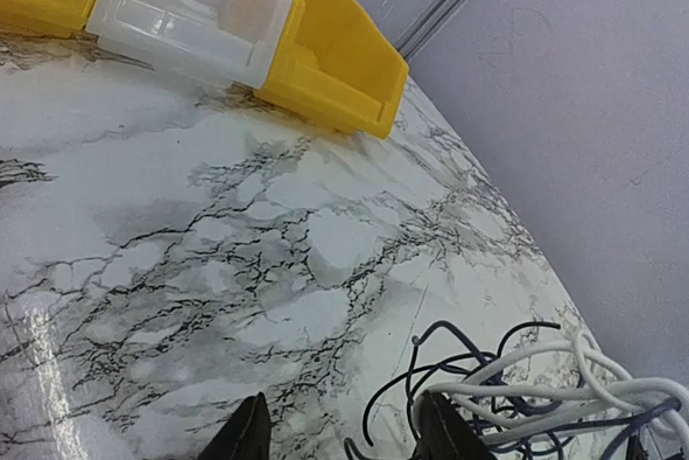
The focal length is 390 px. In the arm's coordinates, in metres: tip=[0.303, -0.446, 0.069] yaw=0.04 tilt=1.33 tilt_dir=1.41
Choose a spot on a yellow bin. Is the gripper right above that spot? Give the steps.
Yellow bin: pixel (318, 74)
Spot straight below the gripper: (244, 449)
Error right in the image: about -0.007 m, ignoring height (the point only appears right of the landing spot because of the viewpoint)
Error up in the image: about 0.232 m
Image right, in the arm's axes = (cos(yaw), sin(yaw)) = (cos(0.04), sin(0.04)) = (0.999, 0.040)
Image up, in the arm's axes = (-sin(yaw), cos(yaw)) = (-0.040, 0.999)
Move = error right * image right + error up * image up = -0.007 * (0.999, 0.040) + 0.232 * (-0.040, 0.999) = (-0.016, 0.231) m
Goal = tip + move = (0.303, -0.446) + (-0.016, 0.231) = (0.287, -0.215) m
Distance to move = sqrt((-0.016)^2 + 0.231^2) = 0.232 m
Lined up (within 0.02 m)? 0.232 >= 0.02, so no
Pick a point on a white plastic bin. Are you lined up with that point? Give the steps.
White plastic bin: pixel (195, 2)
Spot straight below the gripper: (244, 449)
Error right in the image: about -0.128 m
Error up in the image: about 0.343 m
Image right, in the arm's axes = (cos(yaw), sin(yaw)) = (cos(0.04), sin(0.04)) = (0.999, 0.040)
Image up, in the arm's axes = (-sin(yaw), cos(yaw)) = (-0.040, 0.999)
Move = error right * image right + error up * image up = -0.128 * (0.999, 0.040) + 0.343 * (-0.040, 0.999) = (-0.142, 0.338) m
Goal = tip + move = (0.303, -0.446) + (-0.142, 0.338) = (0.161, -0.108) m
Distance to move = sqrt((-0.142)^2 + 0.338^2) = 0.367 m
Lined up (within 0.02 m)? 0.367 >= 0.02, so no
